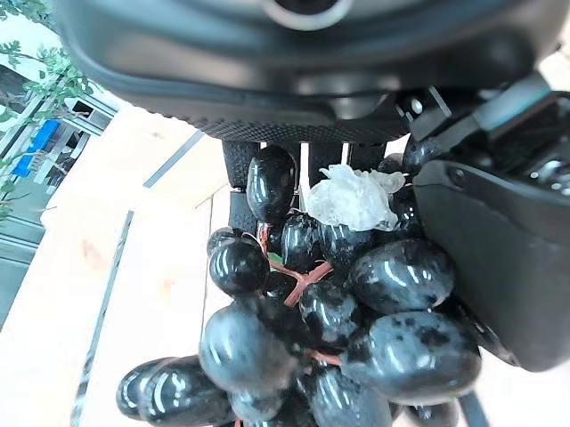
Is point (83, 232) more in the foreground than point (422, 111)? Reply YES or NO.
NO
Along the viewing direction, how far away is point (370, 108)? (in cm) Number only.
6.1
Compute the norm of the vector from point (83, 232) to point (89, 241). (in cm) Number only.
1.2
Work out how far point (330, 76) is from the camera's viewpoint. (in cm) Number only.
5.2
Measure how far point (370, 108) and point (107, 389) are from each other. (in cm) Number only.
31.0
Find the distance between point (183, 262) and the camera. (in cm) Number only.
31.4
